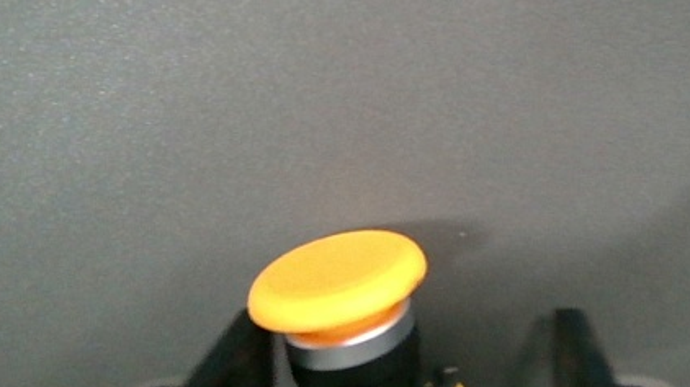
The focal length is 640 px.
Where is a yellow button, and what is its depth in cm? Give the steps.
Position in the image: (340, 281)
Edge pixels: (248, 312), (423, 258)
Span in pixels = sqrt((423 - 248)**2 + (312 - 258)**2) = 183 px
True span ~ 3.8 cm
Depth = focal length * true span / span in pixels = 640 * 3.8 / 183 = 13.3 cm
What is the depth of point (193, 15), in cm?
15.1
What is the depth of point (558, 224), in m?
0.157
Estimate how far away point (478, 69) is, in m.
0.151
